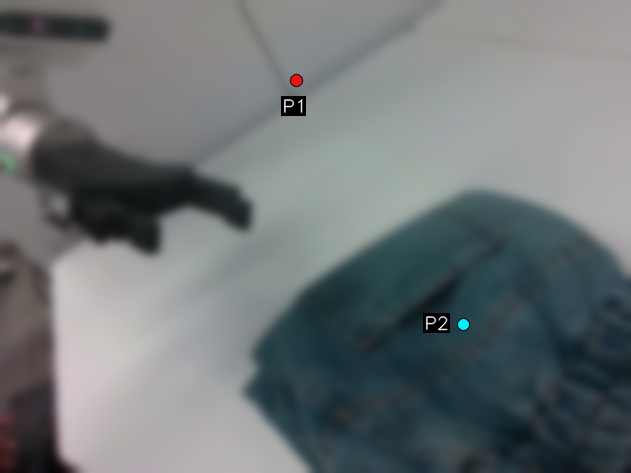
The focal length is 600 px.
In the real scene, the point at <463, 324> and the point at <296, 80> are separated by 552mm, point to point.
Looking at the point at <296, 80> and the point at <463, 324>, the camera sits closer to the point at <463, 324>.
